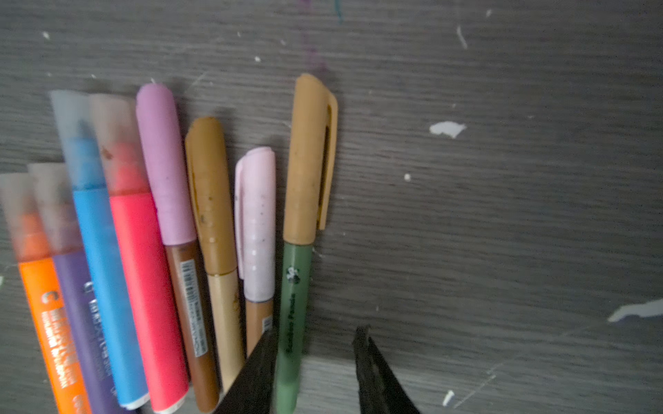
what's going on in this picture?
a bunch of capped pens and markers are lined up on a worn dark surface, with the dark tips of a gripper showing at the bottom.
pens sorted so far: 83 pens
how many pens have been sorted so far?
83 pens have been sorted so far.
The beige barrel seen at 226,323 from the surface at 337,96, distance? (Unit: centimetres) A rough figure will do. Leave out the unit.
10
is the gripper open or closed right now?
it's open
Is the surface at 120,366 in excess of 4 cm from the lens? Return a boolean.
True
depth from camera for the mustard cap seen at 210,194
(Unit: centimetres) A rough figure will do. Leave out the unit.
9
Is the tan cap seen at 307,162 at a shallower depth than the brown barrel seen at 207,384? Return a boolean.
True
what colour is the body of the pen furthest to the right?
it's green.
